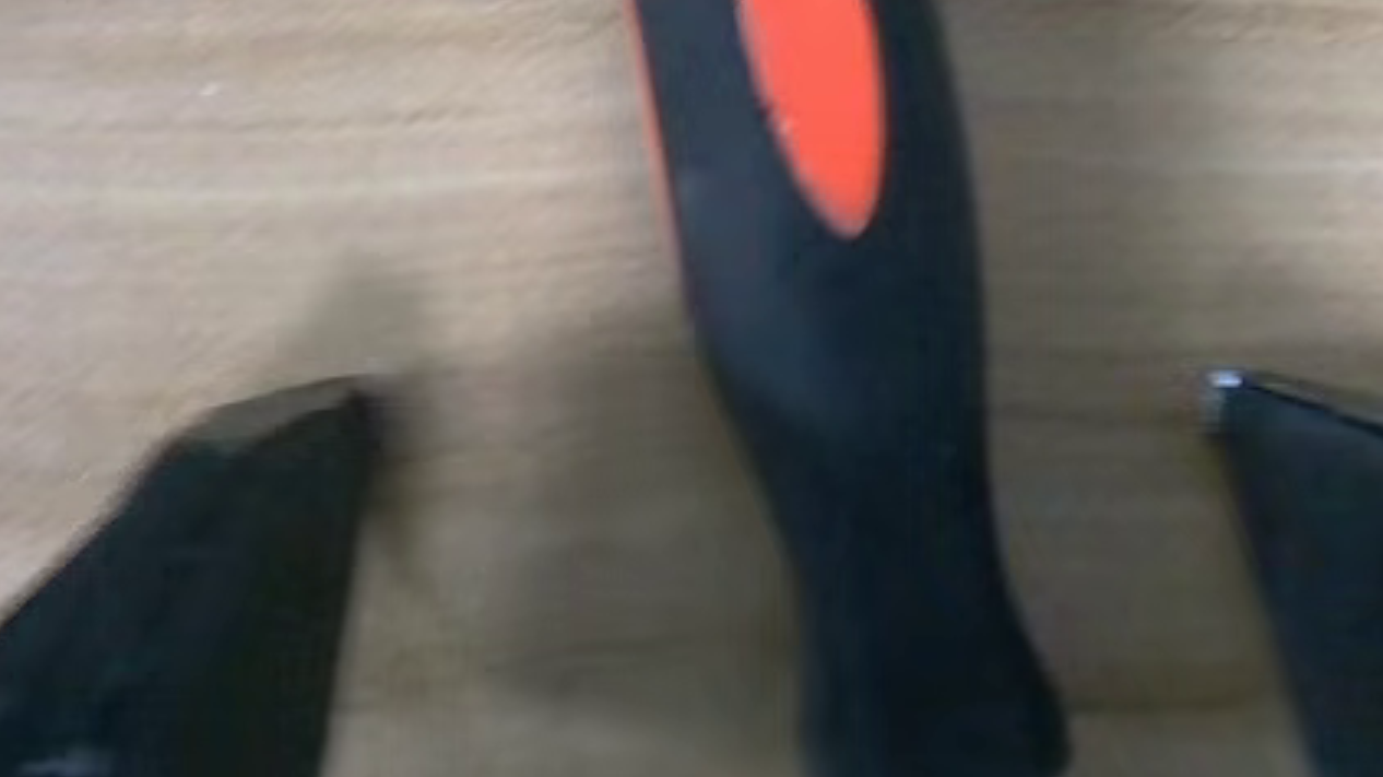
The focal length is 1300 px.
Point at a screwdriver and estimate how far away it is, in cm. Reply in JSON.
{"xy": [807, 139], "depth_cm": 9.7}
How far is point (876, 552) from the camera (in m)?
0.094
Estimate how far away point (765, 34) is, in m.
0.098
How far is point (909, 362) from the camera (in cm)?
9.6
